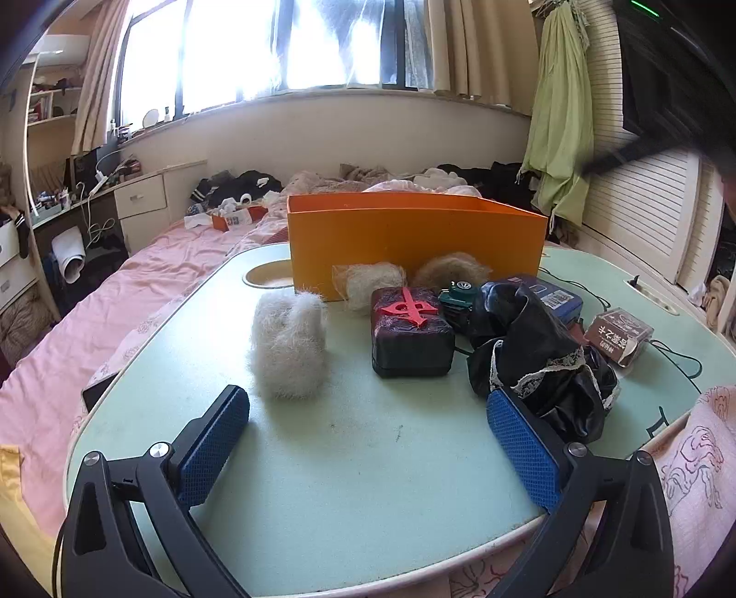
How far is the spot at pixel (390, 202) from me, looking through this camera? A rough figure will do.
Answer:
30cm from the camera.
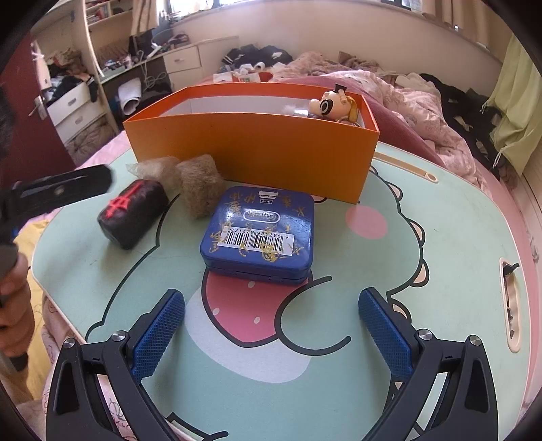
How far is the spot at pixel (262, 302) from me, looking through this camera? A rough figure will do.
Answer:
11cm from the camera.
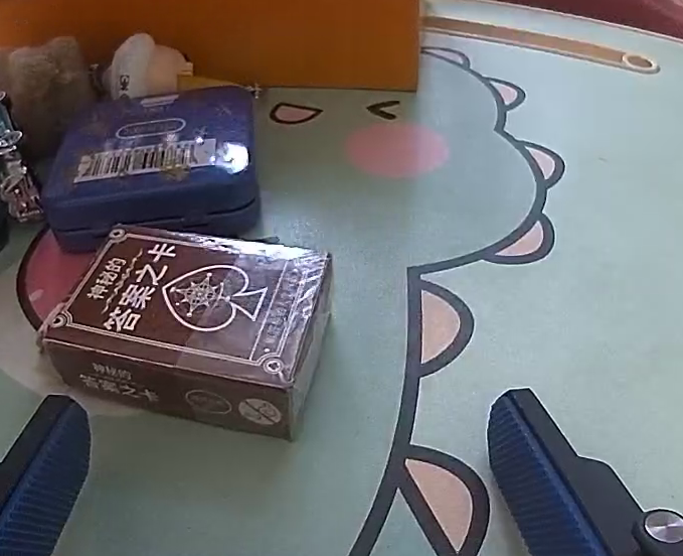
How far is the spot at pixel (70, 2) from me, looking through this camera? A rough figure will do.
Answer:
22cm from the camera.
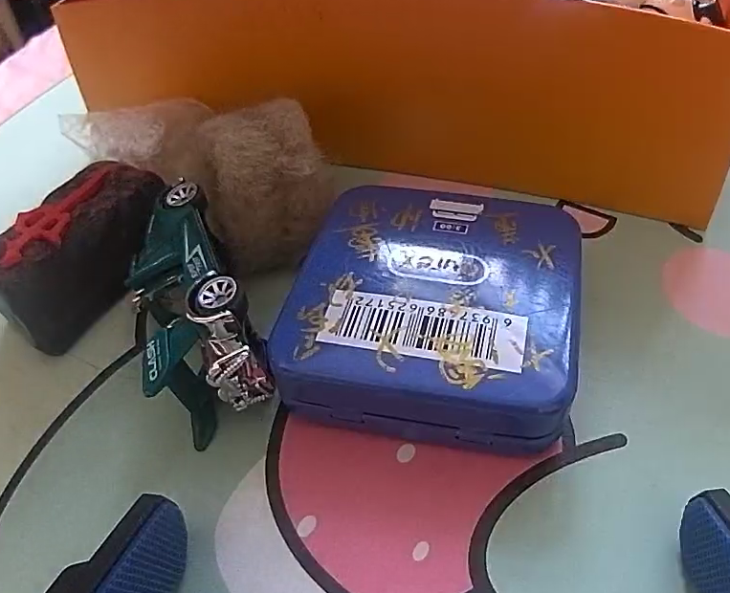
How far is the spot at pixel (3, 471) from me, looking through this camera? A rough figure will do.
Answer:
13cm from the camera.
